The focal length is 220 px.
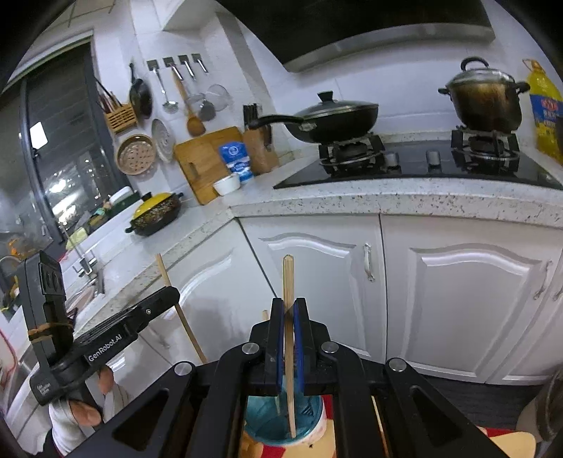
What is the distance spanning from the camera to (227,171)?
895mm

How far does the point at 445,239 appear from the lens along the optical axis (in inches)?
12.87

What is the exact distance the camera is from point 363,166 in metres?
0.493

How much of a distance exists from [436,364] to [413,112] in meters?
0.924

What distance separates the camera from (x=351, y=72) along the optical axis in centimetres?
63.3

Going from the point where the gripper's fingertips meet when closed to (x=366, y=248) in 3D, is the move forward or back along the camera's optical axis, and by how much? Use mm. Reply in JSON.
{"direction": "forward", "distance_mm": 321}

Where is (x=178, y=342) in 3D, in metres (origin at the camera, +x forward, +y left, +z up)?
(0.553, 0.313, -0.276)

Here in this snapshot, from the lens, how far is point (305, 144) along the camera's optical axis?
0.980 m

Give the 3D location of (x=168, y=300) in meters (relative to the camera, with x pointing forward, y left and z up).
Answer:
(0.180, 0.108, -0.047)

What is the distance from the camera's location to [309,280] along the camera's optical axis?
666 mm

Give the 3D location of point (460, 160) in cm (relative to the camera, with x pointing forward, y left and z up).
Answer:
(34.1, -40.4, 20.6)

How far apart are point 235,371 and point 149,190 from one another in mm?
1128

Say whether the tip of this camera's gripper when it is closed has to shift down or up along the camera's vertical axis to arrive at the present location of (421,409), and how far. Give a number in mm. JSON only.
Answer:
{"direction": "down", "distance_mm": 17}

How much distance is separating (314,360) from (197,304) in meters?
0.605

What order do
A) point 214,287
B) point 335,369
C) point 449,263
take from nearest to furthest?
point 335,369
point 449,263
point 214,287

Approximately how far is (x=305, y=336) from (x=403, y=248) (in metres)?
0.397

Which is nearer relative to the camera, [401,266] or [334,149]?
[401,266]

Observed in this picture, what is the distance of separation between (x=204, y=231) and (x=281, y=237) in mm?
219

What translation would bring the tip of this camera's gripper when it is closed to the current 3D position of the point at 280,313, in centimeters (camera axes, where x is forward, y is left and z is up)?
(-2.4, 0.2, 0.5)

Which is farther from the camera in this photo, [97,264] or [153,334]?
[97,264]

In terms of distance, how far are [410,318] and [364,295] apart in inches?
5.93

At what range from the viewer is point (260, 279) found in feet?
2.605

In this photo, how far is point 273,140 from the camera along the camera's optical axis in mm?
945

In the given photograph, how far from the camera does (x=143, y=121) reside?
76.5 cm

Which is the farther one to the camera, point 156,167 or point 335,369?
point 156,167

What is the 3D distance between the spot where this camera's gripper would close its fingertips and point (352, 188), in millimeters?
344

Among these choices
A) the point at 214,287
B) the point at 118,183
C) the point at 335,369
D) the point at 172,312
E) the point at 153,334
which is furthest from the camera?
the point at 118,183
